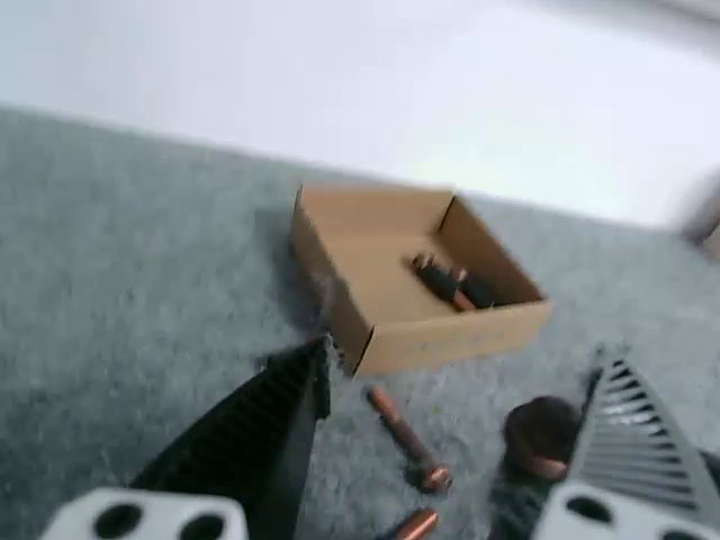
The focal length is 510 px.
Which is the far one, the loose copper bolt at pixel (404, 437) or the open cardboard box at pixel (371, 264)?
the open cardboard box
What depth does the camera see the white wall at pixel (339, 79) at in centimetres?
approx. 47.8 centimetres
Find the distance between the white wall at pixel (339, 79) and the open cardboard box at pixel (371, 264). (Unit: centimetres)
approx. 18.5 centimetres
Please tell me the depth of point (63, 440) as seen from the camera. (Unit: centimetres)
approx. 25.6 centimetres
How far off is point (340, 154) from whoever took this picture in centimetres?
approx. 53.2 centimetres
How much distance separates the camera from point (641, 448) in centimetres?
approx. 9.0 centimetres
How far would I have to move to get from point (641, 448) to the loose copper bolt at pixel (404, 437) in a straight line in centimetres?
approx. 22.5 centimetres
